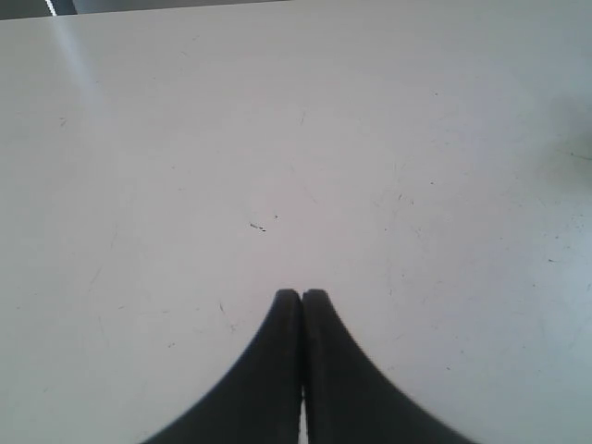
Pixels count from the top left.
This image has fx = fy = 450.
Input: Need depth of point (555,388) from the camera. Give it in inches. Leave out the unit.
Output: 9.1
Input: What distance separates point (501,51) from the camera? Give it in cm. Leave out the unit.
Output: 51.5
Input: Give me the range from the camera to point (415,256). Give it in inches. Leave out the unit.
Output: 11.8
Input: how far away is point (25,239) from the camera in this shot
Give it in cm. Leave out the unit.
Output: 33.1
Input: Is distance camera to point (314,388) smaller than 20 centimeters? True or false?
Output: True
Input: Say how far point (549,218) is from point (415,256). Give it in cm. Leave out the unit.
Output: 10.2
